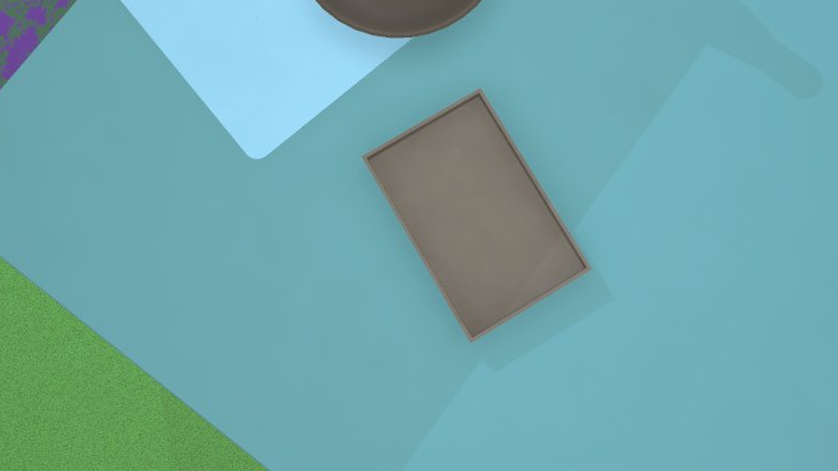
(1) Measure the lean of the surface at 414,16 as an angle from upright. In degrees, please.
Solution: 59
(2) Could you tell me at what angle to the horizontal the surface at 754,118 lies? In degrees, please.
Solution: 0
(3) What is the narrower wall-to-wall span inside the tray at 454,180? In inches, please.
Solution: 4.7
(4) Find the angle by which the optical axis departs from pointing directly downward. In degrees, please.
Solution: 5
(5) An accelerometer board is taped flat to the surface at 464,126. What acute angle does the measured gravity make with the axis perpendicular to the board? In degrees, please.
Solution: 0
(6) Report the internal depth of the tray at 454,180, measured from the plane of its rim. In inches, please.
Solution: 0.5
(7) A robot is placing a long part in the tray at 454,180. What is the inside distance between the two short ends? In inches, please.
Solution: 7.4
